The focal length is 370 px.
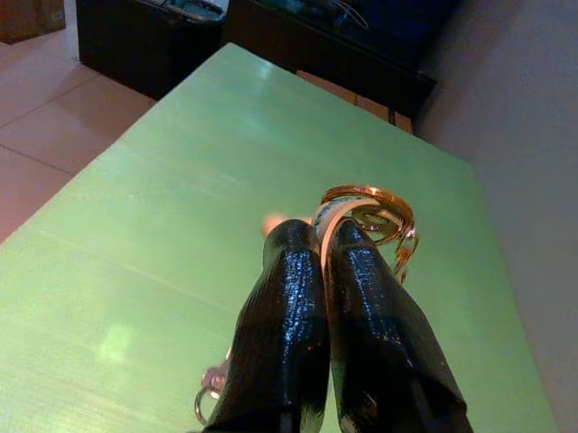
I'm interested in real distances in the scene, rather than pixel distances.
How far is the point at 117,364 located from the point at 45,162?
952mm

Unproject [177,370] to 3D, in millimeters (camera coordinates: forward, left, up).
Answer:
(217, 67, -94)

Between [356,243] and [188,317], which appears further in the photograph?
[188,317]

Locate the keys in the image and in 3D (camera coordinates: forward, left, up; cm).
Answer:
(369,212), at (10.5, -2.3, 0.0)

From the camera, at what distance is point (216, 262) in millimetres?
280

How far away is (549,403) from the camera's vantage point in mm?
317

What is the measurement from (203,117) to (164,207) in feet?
0.484

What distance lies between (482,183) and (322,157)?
11.43 inches

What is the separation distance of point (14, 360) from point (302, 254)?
20.4 cm

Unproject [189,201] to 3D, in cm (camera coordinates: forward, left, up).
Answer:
(31.3, 8.6, 1.0)

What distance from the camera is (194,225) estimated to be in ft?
0.977

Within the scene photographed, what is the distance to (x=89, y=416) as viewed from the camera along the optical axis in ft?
0.618

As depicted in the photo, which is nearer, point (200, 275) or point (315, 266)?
point (315, 266)

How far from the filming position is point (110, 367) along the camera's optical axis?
0.206 meters

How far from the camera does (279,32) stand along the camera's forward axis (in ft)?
2.760

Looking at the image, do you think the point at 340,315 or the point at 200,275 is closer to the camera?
the point at 340,315

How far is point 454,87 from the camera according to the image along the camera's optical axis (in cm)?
78.9

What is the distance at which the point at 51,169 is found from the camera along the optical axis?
0.948 metres
